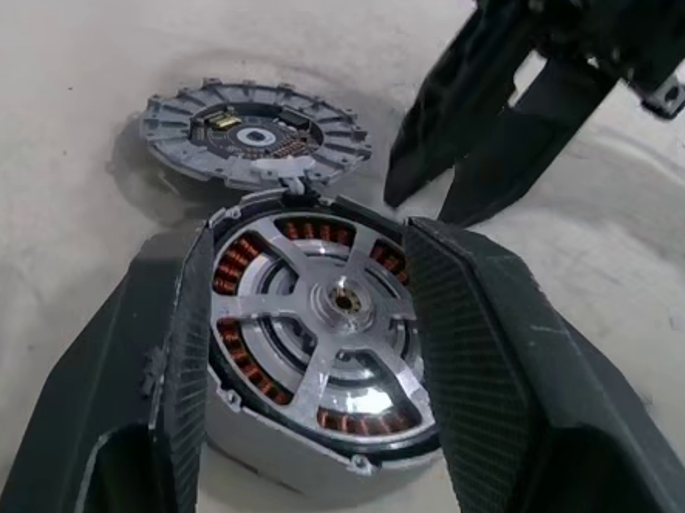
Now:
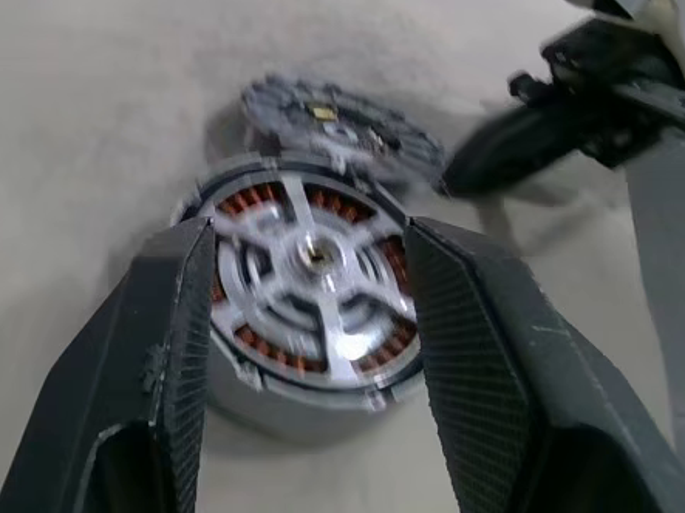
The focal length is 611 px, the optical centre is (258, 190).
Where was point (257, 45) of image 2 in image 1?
[339, 68]
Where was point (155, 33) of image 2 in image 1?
[241, 45]
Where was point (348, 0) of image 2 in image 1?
[434, 37]
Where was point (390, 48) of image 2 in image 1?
hidden
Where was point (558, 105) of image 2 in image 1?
moved
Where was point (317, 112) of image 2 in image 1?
moved
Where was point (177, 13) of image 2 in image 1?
[264, 29]
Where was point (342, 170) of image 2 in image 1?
moved
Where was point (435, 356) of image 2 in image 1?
on the gripper
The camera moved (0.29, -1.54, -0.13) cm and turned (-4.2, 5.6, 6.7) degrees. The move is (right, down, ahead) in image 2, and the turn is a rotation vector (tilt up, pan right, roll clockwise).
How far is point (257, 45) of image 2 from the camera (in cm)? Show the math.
Match in image 1: (339, 68)
Lens distortion: small
Corrected for the turn = (339, 68) rotated by (4.2, -5.6, -6.7) degrees = (262, 16)
Disparity in y = 16 - 45 = -29 px
Pixels from centre = 16 - 190 = -174 px
Depth = (focal length * move down - pixels from centre * move ahead) / disparity = (611 * (-1.54) - (-174) * (-0.13)) / (-29) = (-940.94 - 22.62) / (-29) = -963.56 / (-29) = 33.2 cm
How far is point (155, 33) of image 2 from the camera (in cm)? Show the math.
Match in image 1: (241, 45)
Lens distortion: small
Corrected for the turn = (241, 45) rotated by (4.2, -5.6, -6.7) degrees = (160, 2)
Disparity in y = 2 - 33 = -31 px
Pixels from centre = 2 - 190 = -188 px
Depth = (focal length * move down - pixels from centre * move ahead) / disparity = (611 * (-1.54) - (-188) * (-0.13)) / (-31) = (-940.94 - 24.44) / (-31) = -965.38 / (-31) = 31.1 cm
